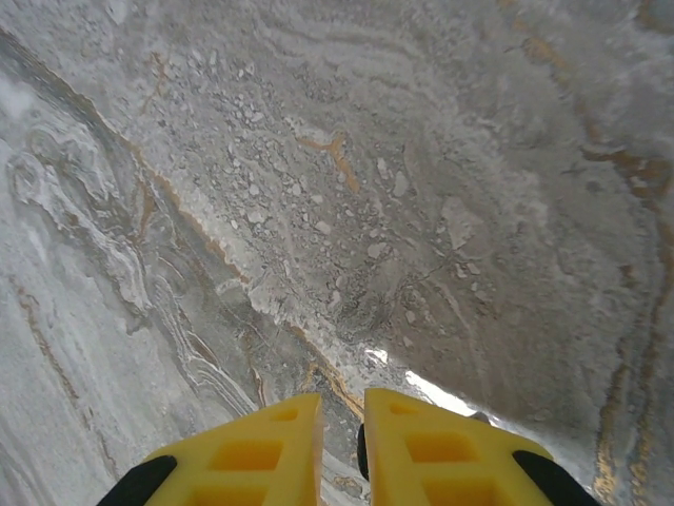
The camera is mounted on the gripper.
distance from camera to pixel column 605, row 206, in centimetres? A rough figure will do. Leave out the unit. 8
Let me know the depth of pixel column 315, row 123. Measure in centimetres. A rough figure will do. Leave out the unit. 10
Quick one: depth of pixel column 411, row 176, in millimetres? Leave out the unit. 94
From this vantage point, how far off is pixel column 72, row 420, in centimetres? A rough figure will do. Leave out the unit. 21
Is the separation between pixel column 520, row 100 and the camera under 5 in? Yes.
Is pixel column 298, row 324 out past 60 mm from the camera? Yes.
